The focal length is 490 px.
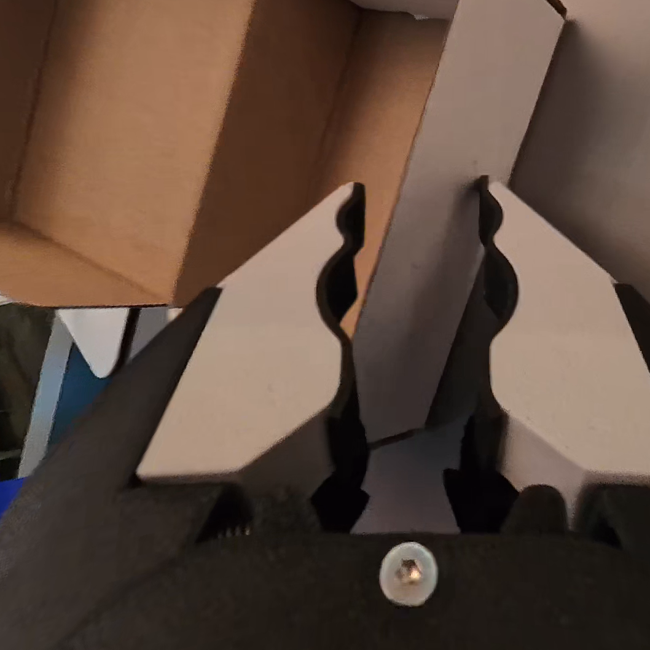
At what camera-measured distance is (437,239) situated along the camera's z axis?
14.2 cm

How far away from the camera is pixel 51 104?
234 mm

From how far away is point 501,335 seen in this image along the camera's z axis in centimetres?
8.0

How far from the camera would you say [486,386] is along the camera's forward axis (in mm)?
74

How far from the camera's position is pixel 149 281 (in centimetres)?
22.4

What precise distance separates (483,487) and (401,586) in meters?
0.122

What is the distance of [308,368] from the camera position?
82 mm

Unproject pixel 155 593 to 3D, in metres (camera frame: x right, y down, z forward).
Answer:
(-0.015, 0.025, 0.059)

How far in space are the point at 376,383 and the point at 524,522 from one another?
0.311 ft

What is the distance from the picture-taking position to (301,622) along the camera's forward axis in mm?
55

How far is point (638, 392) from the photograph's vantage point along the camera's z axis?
68mm

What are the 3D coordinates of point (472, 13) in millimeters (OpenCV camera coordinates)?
(37, -79, 109)

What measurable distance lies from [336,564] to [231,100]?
178 mm

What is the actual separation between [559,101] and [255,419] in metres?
0.133

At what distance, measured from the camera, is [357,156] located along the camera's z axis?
0.681 ft

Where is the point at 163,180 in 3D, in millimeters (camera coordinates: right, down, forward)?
(-63, -61, 212)
